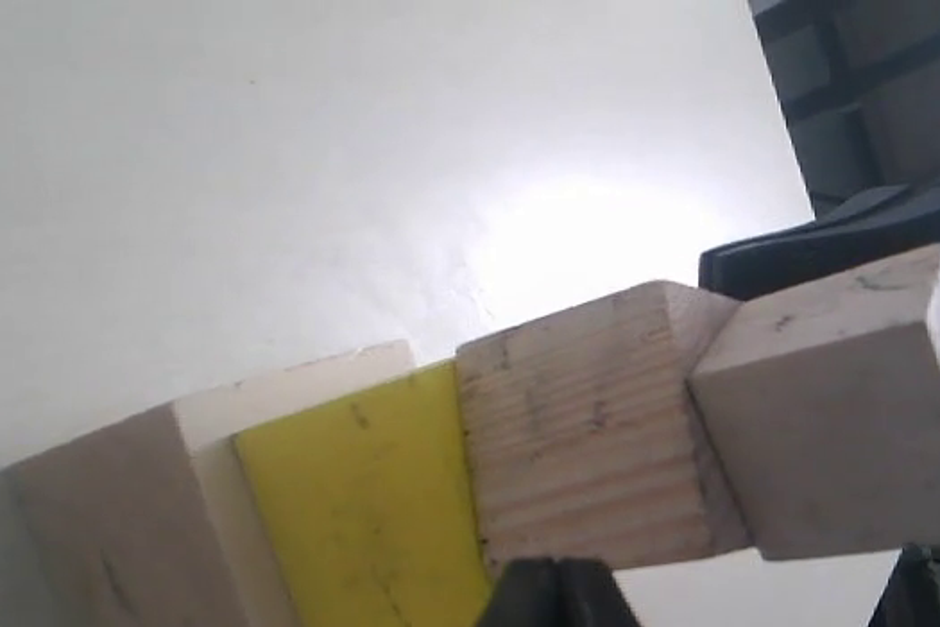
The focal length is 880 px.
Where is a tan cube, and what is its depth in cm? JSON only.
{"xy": [842, 389], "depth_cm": 13.7}
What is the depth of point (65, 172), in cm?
27.0
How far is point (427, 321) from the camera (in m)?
0.386
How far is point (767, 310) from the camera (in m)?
0.164
